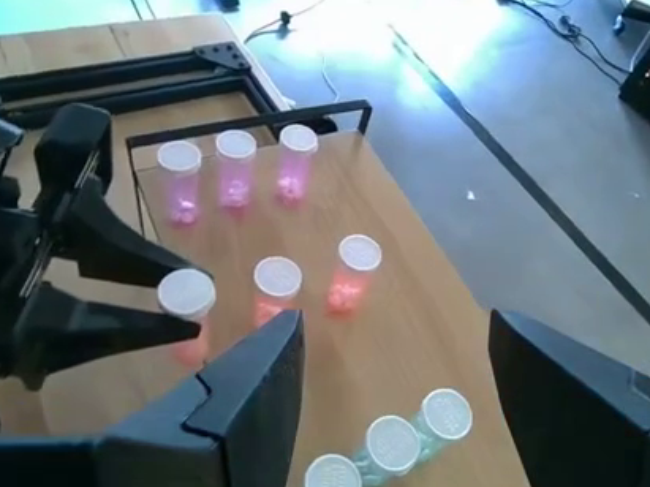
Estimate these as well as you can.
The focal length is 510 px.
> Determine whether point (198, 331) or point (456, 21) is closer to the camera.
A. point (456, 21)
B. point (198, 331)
B
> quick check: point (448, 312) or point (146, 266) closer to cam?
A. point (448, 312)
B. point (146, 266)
B
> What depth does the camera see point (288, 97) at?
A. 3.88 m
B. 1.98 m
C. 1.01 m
B
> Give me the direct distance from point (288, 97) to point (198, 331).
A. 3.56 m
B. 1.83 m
B
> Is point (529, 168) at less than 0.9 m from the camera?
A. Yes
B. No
B
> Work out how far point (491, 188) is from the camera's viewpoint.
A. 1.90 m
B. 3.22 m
A
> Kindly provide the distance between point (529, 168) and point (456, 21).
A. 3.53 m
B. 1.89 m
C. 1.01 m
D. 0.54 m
C
